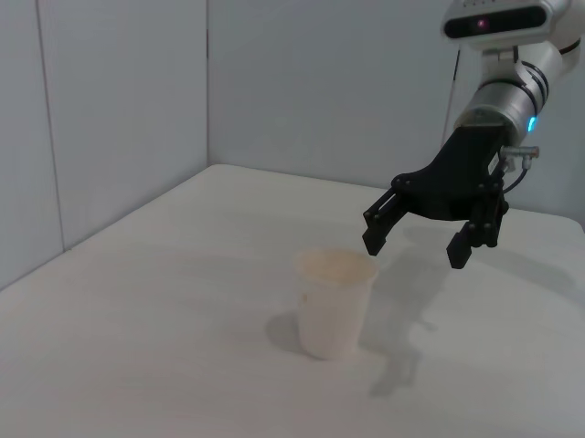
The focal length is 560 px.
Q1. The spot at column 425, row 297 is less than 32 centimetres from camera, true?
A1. Nope.

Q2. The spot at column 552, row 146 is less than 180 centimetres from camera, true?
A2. Yep.

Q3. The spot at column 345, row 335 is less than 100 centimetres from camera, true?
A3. Yep.

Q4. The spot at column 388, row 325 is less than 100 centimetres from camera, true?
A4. Yep.

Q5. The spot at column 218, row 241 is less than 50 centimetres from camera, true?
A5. Nope.

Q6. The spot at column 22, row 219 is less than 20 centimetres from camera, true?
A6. Nope.

